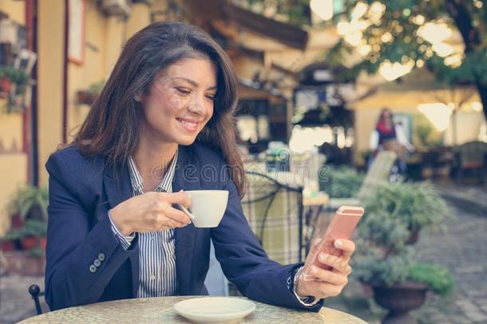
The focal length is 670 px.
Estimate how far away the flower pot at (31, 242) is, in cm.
612.5
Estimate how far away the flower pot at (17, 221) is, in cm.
639.8
